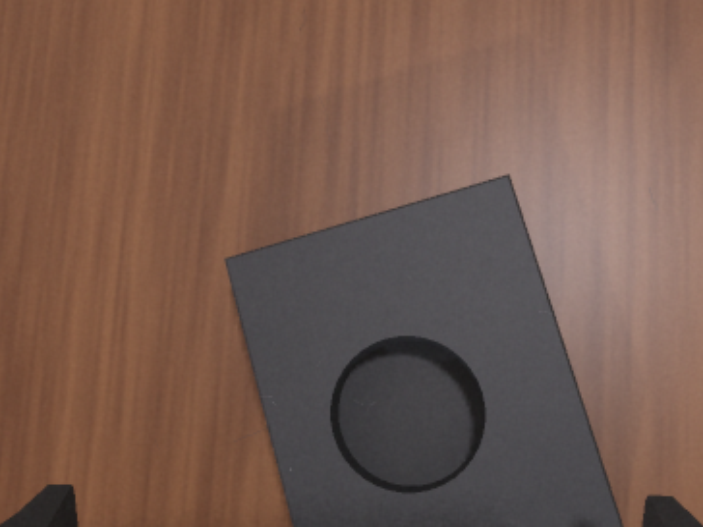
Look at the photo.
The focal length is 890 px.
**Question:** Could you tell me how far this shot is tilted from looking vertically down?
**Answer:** approximately 11 deg

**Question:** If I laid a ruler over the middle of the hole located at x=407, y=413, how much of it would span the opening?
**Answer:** approximately 1.0 inches

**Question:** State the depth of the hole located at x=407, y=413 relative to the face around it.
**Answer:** approximately 0.5 inches

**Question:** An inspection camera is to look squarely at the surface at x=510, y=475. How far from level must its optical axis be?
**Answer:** approximately 90 deg

